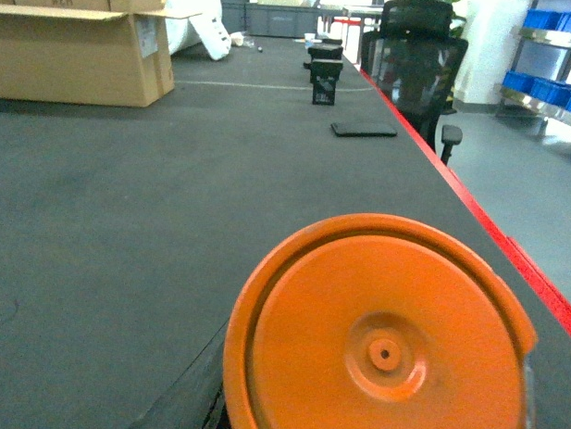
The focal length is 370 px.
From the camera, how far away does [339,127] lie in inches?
40.28

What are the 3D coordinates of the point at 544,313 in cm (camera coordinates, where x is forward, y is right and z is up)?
(45.5, 32.7, -12.5)

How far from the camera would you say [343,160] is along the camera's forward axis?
85.6cm

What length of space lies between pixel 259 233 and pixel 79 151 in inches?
20.34

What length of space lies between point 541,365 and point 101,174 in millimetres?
775

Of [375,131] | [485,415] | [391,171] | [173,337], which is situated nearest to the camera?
[485,415]

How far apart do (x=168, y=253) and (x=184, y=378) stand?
0.487 meters

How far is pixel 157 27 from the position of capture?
1175mm

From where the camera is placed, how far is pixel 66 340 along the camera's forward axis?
1.303ft

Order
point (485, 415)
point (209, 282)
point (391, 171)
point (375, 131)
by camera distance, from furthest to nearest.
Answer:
point (375, 131) > point (391, 171) > point (209, 282) > point (485, 415)

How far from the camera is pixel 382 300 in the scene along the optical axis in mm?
65

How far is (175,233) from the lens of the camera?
22.69 inches

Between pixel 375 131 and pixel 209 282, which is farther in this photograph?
pixel 375 131

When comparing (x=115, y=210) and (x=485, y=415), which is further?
(x=115, y=210)

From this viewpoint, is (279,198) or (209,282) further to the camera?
(279,198)

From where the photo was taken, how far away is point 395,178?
78.8cm

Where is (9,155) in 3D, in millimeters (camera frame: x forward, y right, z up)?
(809, -591, 127)

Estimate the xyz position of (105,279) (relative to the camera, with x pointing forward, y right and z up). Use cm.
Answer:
(48.1, -23.3, -8.4)

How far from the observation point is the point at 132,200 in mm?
662

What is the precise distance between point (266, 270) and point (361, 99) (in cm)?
136.5

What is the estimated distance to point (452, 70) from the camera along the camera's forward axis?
1.757 meters

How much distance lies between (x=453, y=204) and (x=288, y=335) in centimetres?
71.1

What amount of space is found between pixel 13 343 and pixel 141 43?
3.035 feet
